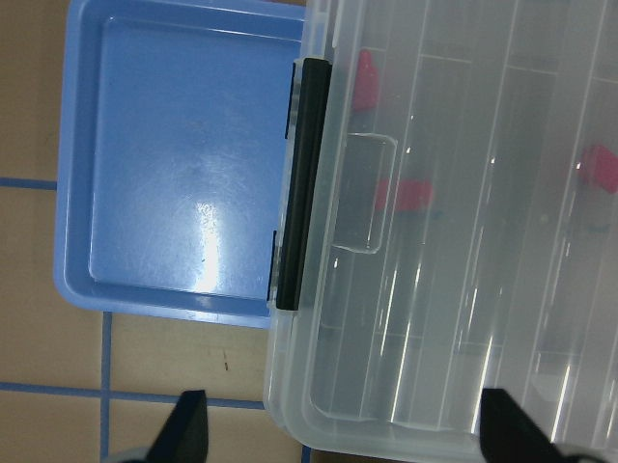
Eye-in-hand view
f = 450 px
Input: I want to know how far pixel <260, 135> is from the camera. Use centimeters. Digits only.
Output: 48.1
Input: From the camera, how far is pixel <100, 188>? Use centimeters. Digits only.
Output: 48.5
Input: how far pixel <147, 112> from pixel <203, 174>
Use centimeters. Digits only.
Output: 8.7
Input: How far from the camera would you say pixel <147, 112> is? Use centimeters. Digits only.
Output: 47.6
Input: How far into the scene is pixel <203, 174>, counting from the camera? Use centimeters. Digits only.
Output: 48.5
